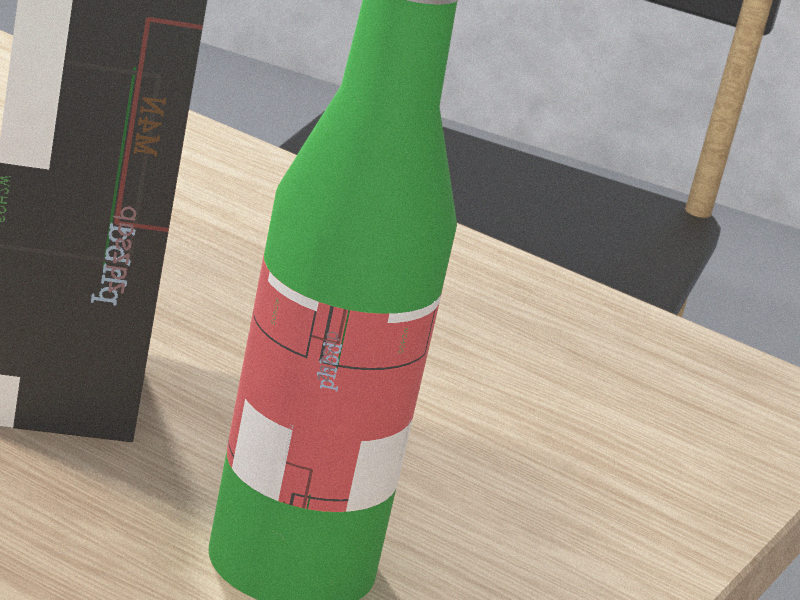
### I want the one farther from the camera, the spot at pixel column 379, row 300 or the spot at pixel column 249, row 252.
the spot at pixel column 249, row 252

### How far is the spot at pixel column 31, row 321 from me, looking through this camera?
roughly 780 millimeters

### What's farther from the viewpoint: the spot at pixel column 115, row 257 or the spot at pixel column 403, row 27?
the spot at pixel column 115, row 257

